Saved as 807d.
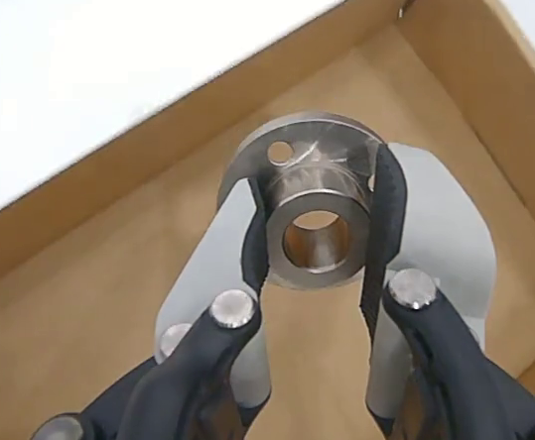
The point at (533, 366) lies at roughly 223 millimetres from the camera.
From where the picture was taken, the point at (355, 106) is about 226 millimetres away.
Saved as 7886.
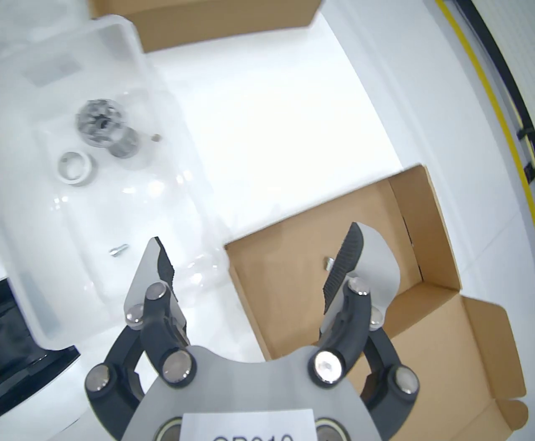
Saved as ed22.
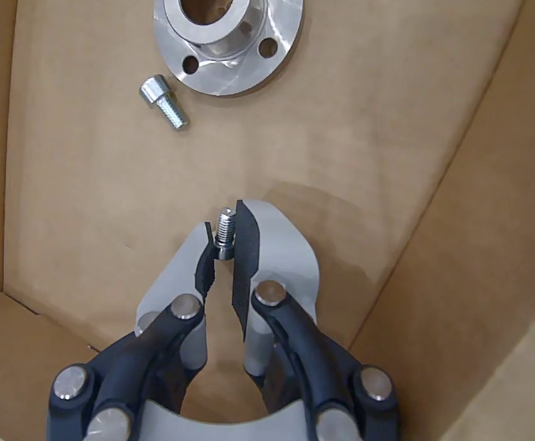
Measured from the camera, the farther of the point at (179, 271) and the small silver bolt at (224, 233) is the small silver bolt at (224, 233).
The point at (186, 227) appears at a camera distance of 128 millimetres.
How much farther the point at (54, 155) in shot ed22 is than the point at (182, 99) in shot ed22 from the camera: 21 millimetres.
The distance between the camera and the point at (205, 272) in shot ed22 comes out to 98 millimetres.
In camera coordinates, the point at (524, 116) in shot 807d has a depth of 192 millimetres.
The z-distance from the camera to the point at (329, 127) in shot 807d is 119 millimetres.
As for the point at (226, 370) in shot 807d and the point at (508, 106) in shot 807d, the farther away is the point at (508, 106) in shot 807d.
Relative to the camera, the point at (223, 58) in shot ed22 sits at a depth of 99 millimetres.
